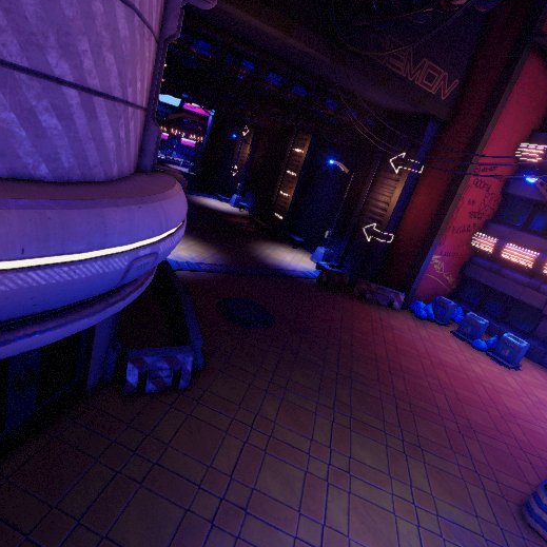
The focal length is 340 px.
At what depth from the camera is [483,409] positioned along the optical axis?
11387 millimetres

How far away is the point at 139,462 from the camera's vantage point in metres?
5.96

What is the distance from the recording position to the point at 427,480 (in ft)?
25.7

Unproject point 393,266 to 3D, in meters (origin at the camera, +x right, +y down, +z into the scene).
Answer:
(6.49, -0.44, 18.88)

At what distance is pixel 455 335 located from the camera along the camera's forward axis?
16.9 meters

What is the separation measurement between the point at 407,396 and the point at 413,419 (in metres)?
1.04

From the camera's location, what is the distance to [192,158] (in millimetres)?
60381

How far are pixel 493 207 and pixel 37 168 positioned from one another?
2092 centimetres

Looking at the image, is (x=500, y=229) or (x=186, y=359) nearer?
(x=186, y=359)

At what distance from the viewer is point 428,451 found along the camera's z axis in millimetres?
8696

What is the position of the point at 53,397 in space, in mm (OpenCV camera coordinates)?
(-4001, 2246, 5944)

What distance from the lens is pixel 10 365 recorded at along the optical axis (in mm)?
4695

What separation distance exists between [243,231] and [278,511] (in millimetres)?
19124

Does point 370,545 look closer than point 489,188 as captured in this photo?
Yes

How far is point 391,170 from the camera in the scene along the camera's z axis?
1840 centimetres

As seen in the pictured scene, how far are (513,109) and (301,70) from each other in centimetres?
980

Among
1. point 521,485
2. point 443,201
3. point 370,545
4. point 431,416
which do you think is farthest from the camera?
point 443,201

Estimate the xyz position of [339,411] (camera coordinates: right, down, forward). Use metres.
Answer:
(1.69, 3.55, 9.00)

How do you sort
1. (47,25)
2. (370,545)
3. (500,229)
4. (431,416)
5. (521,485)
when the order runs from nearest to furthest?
1. (47,25)
2. (370,545)
3. (521,485)
4. (431,416)
5. (500,229)

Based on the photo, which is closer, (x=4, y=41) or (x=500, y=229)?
(x=4, y=41)

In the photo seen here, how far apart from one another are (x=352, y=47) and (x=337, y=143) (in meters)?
11.7

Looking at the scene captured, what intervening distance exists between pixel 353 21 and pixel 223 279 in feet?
35.2

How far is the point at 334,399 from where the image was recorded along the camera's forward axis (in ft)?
30.7
